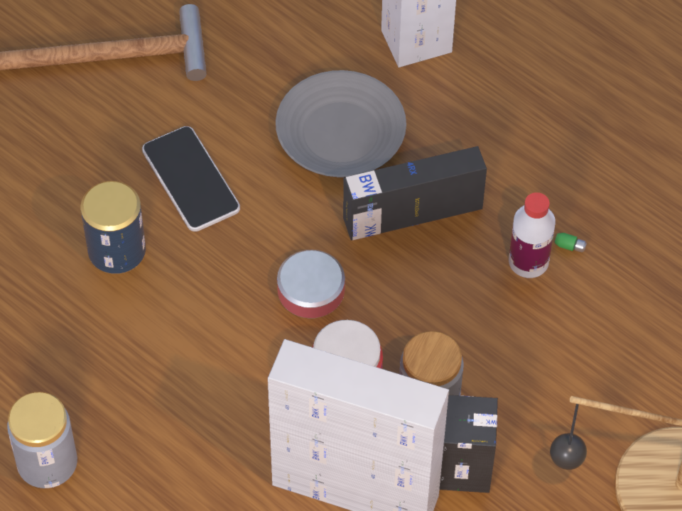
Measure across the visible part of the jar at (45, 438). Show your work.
Physical size ≈ 7.1 cm
Edges: (11, 446), (72, 433)
Apparent size = sqrt((72 - 11)^2 + (446 - 433)^2) = 62 px
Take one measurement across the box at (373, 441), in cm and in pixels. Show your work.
Physical size ≈ 20.7 cm
Edges: (269, 409), (441, 462)
Apparent size = sqrt((441 - 269)^2 + (462 - 409)^2) = 180 px
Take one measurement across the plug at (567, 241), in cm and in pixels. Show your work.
Physical size ≈ 4.0 cm
Edges: (556, 237), (585, 247)
Apparent size = sqrt((585 - 556)^2 + (247 - 237)^2) = 31 px
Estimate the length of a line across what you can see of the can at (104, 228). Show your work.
Physical size ≈ 7.2 cm
Edges: (84, 231), (142, 223)
Apparent size = sqrt((142 - 84)^2 + (231 - 223)^2) = 59 px
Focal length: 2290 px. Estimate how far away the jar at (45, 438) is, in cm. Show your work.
Depth = focal length * physical size / apparent size = 2290 * 7.1 / 62 = 262.2 cm
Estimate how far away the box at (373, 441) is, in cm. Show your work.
Depth = focal length * physical size / apparent size = 2290 * 20.7 / 180 = 263.4 cm
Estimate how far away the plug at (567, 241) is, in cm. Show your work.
Depth = focal length * physical size / apparent size = 2290 * 4.0 / 31 = 295.5 cm
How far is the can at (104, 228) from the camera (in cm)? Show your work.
Depth = focal length * physical size / apparent size = 2290 * 7.2 / 59 = 279.5 cm
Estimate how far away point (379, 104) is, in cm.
303.2
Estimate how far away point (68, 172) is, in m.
2.99
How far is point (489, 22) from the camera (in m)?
3.12
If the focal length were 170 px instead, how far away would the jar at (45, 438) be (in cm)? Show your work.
Depth = focal length * physical size / apparent size = 170 * 7.1 / 62 = 19.5 cm
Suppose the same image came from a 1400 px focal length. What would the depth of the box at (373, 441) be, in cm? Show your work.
Depth = focal length * physical size / apparent size = 1400 * 20.7 / 180 = 161.0 cm
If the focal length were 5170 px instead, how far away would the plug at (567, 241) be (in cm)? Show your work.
Depth = focal length * physical size / apparent size = 5170 * 4.0 / 31 = 667.1 cm
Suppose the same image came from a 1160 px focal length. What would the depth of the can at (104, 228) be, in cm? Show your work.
Depth = focal length * physical size / apparent size = 1160 * 7.2 / 59 = 141.6 cm
